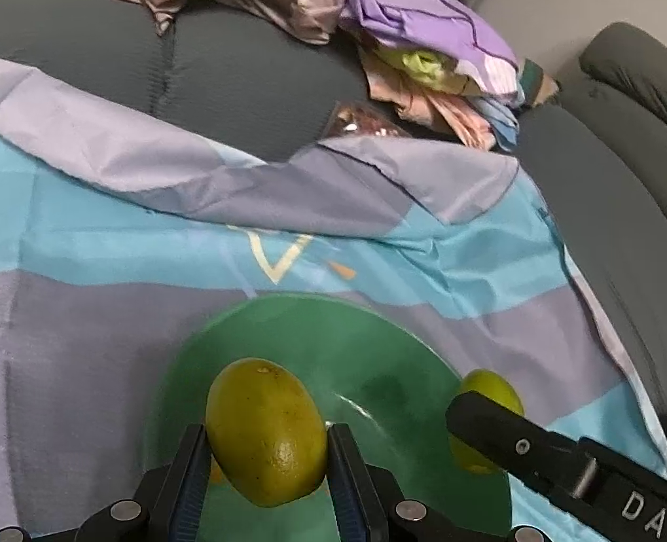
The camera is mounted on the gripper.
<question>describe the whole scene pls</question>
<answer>A black two-fingered gripper is holding a yellow-green fruit above a round green dish, with another similar fruit partly hidden behind a dark bar with lettering on it. The dish sits on a blue, grey and pale patterned cloth. Behind it is a dark grey sofa with a pile of colourful fabric on it.</answer>
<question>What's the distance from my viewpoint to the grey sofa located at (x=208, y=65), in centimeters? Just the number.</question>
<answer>42.5</answer>
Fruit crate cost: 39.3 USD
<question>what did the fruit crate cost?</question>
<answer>39.3 USD</answer>
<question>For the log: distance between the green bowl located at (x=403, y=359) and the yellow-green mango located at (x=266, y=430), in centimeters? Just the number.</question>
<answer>18.0</answer>
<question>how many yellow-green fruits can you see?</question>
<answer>Two yellow-green fruits are visible.</answer>
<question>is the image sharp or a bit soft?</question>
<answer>It's a bit soft and grainy, though the main objects are still clear.</answer>
